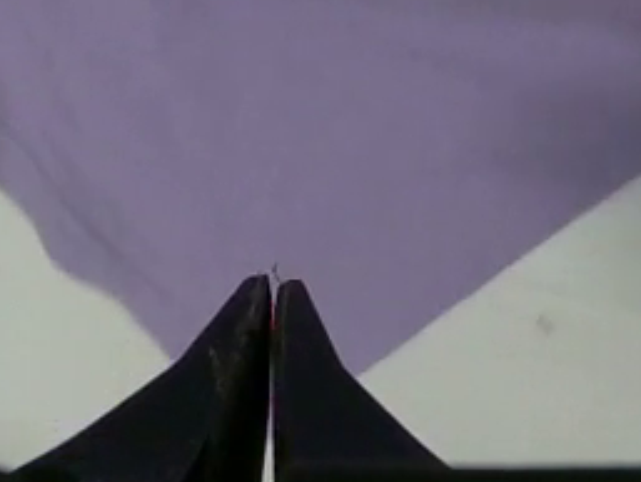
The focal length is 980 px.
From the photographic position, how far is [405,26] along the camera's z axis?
0.185m

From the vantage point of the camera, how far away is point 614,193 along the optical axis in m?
0.184

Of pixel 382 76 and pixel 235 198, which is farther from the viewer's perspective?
pixel 235 198

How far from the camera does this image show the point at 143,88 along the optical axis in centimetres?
22.9

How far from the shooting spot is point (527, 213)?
0.196 m

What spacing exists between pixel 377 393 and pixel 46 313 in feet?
0.378

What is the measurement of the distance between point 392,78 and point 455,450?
101mm

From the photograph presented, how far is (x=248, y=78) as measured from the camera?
8.34 inches

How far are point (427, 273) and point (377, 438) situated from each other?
0.131m

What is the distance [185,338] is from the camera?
275 millimetres

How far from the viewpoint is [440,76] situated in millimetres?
188

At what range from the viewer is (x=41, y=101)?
250mm

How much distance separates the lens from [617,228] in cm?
18.8

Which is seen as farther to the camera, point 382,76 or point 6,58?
point 6,58

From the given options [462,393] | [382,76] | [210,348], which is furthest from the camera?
[462,393]

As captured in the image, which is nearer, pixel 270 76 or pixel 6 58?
pixel 270 76

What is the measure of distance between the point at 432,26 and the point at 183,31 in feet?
0.197

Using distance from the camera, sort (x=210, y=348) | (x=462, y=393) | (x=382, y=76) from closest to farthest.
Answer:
1. (x=210, y=348)
2. (x=382, y=76)
3. (x=462, y=393)

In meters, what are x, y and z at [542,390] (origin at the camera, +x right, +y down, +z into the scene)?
(0.049, 0.033, 0.221)

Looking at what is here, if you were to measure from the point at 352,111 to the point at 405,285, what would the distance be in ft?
0.145

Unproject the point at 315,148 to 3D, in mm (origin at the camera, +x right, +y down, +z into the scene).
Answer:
(-1, -20, 213)

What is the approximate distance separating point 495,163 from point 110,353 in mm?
152

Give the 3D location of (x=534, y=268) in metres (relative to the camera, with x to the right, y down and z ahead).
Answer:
(0.044, 0.005, 0.203)
